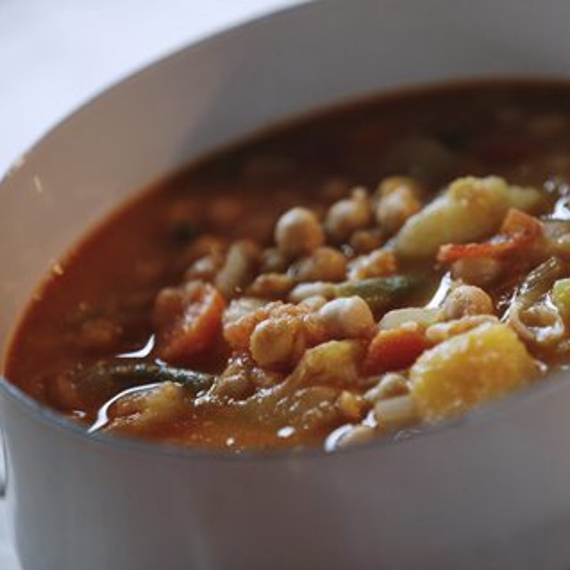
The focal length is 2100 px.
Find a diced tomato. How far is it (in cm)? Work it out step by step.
Position in the image: (499, 243)
Endpoints: (438, 261), (542, 224)
Apparent span = sqrt((542 - 438)^2 + (261 - 224)^2) = 110 px
Physical span: about 2.5 cm
Depth = focal length * physical span / apparent span = 2100 * 2.5 / 110 = 47.7 cm
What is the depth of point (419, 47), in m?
0.542
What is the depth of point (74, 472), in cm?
39.8
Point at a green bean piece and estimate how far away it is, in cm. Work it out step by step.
Position in the image: (142, 376)
Endpoints: (81, 376), (213, 377)
Apparent span = sqrt((213 - 81)^2 + (377 - 376)^2) = 132 px
Physical span: about 3.0 cm
Depth = focal length * physical span / apparent span = 2100 * 3.0 / 132 = 47.7 cm
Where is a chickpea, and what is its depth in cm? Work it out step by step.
Position in the image: (397, 202)
Endpoints: (386, 231), (406, 179)
Apparent span = sqrt((406 - 386)^2 + (231 - 179)^2) = 56 px
Physical span: about 1.3 cm
Depth = focal length * physical span / apparent span = 2100 * 1.3 / 56 = 48.8 cm
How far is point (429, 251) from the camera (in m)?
0.485
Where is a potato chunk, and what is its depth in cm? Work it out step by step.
Position in the image: (463, 215)
Endpoints: (397, 243), (531, 188)
Apparent span = sqrt((531 - 397)^2 + (243 - 188)^2) = 145 px
Physical span: about 3.4 cm
Depth = focal length * physical span / apparent span = 2100 * 3.4 / 145 = 49.2 cm
